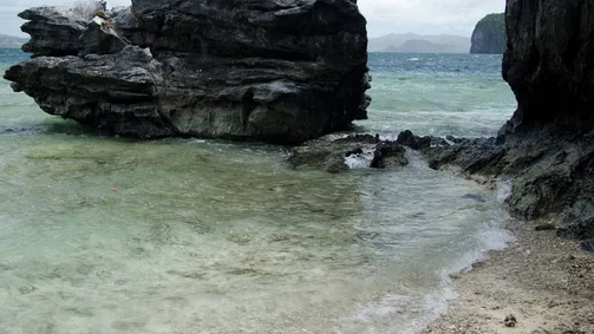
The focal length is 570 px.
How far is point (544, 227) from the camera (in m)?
9.578
